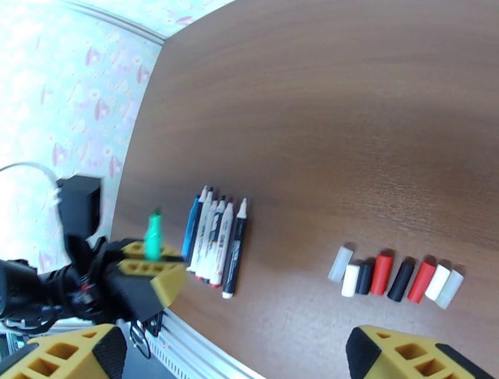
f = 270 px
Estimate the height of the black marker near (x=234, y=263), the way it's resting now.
1.6 centimetres
